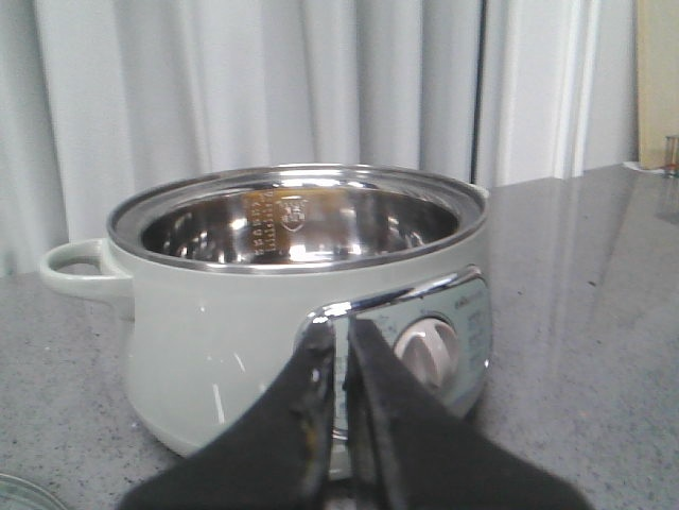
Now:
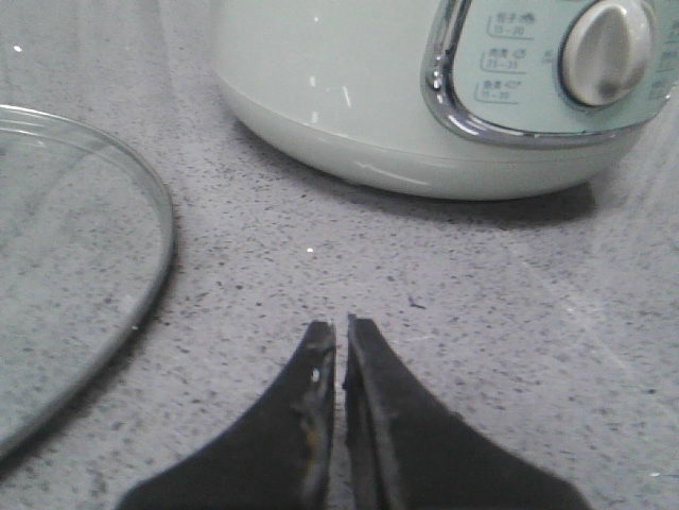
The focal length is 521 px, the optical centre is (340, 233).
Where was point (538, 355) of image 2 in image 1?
out of view
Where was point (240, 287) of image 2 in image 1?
out of view
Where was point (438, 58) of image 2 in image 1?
hidden
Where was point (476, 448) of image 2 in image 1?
on the gripper
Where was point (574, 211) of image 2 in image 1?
hidden
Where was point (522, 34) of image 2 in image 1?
hidden
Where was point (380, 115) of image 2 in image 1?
hidden
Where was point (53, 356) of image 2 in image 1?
out of view
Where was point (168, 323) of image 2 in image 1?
out of view
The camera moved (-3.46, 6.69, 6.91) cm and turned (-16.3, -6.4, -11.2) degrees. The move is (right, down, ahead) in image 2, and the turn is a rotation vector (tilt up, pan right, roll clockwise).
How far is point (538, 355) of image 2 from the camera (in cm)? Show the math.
Same point in image 1: out of view, so can't triangulate
Estimated depth ~ 19.0 cm
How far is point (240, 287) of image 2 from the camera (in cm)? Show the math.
Same point in image 1: out of view, so can't triangulate
Estimated depth ~ 20.4 cm
